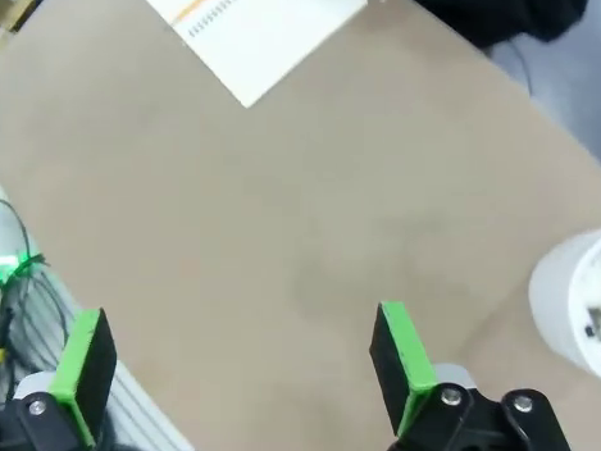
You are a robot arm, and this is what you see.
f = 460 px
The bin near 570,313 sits 14 in from the camera.
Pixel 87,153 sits 24 in from the camera.
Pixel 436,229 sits 20 in from the camera.
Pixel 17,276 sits 29 in from the camera.
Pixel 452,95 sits 20 in from the camera.
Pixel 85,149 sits 24 in from the camera.
